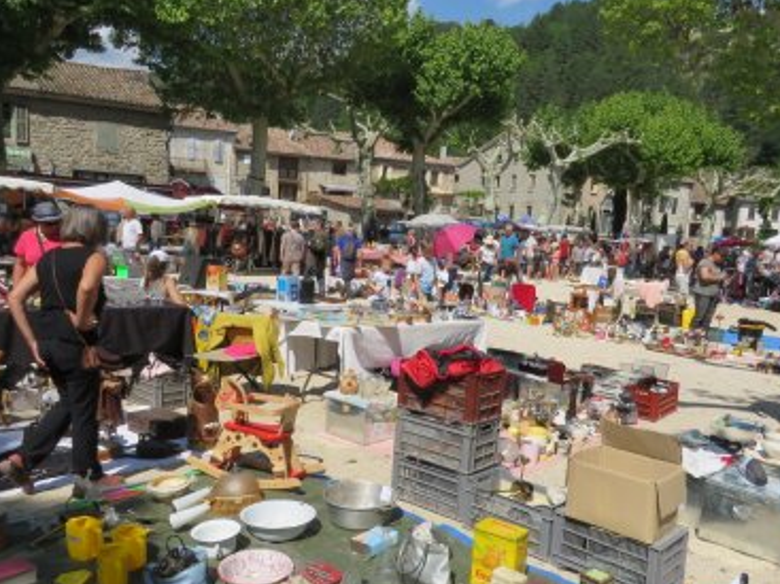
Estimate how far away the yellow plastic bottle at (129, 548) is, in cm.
391.4
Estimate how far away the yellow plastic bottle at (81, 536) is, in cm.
400.8
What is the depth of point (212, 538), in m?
4.191
